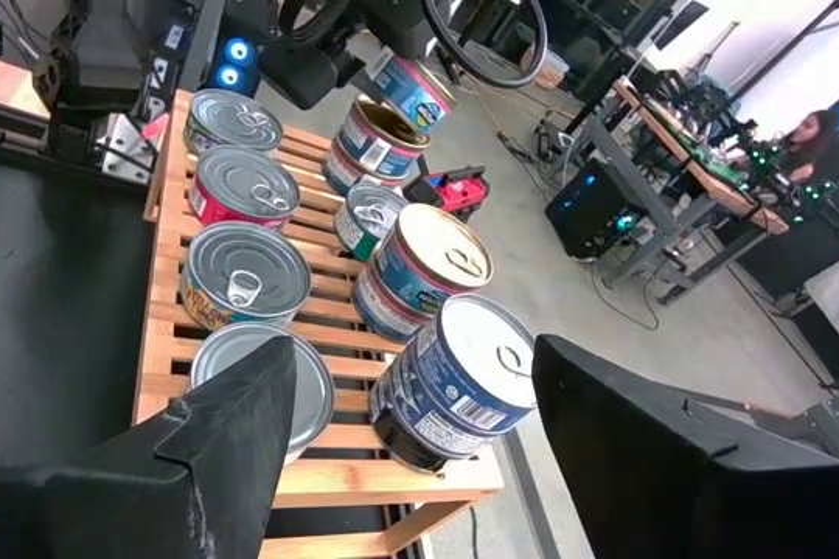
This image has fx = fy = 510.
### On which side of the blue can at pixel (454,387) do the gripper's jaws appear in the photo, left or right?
left

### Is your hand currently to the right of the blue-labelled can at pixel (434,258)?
no

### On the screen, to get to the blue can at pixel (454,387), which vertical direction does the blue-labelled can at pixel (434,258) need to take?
down

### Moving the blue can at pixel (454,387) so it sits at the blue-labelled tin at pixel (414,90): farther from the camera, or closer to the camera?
farther

